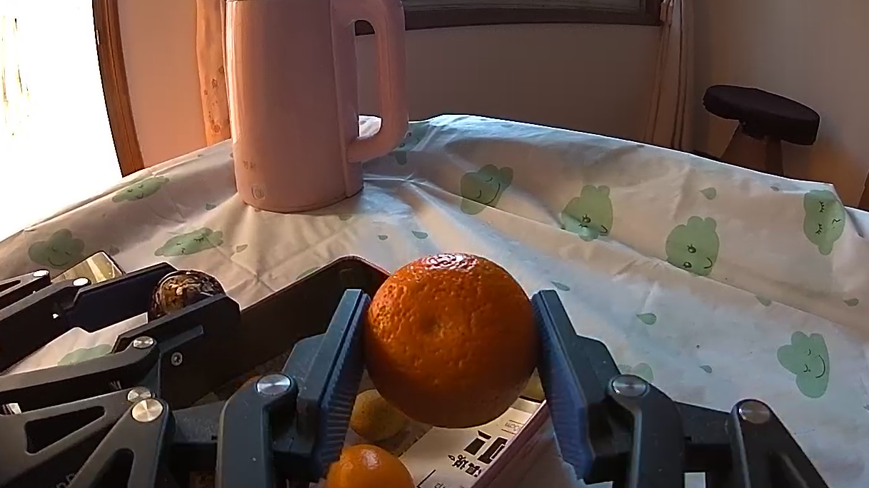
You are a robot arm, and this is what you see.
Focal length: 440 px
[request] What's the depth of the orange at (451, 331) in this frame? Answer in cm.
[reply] 9.5 centimetres
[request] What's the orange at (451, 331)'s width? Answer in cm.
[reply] 4.2 centimetres
